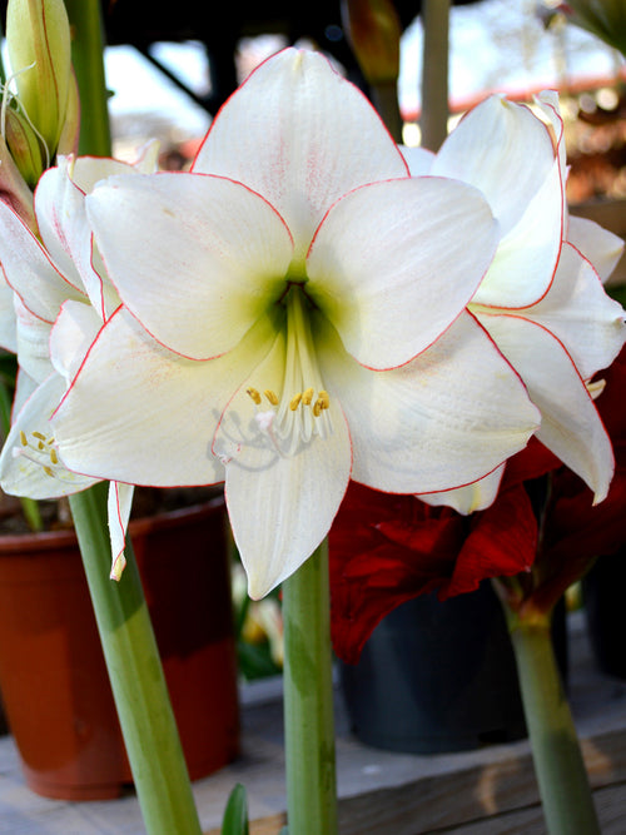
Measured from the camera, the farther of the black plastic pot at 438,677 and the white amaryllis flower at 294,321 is the black plastic pot.
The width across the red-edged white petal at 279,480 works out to 0.04 meters.
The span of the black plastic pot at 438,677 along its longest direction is 0.14 meters.
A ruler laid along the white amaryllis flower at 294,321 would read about 0.19 meters.
